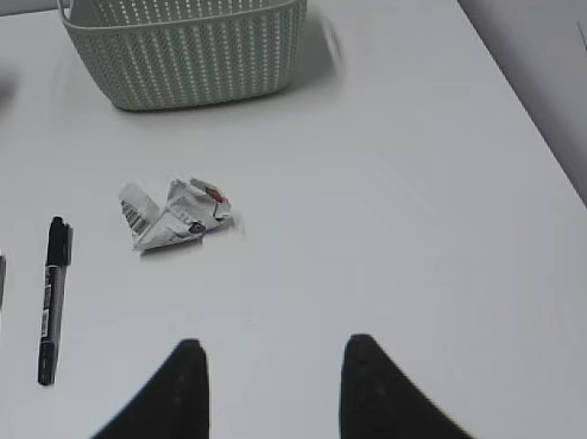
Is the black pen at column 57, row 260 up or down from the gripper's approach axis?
Down

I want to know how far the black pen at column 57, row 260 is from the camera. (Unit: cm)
42.4 centimeters

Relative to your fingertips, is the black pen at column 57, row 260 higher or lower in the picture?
Higher

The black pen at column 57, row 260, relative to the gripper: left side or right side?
Left

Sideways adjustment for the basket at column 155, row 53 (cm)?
Left 9.0 centimeters

